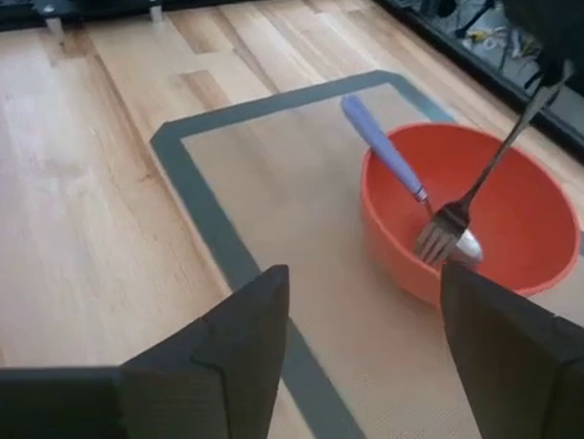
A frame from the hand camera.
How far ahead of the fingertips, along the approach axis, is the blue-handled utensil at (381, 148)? 201 mm
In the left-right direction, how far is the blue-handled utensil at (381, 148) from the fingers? right by 26 mm
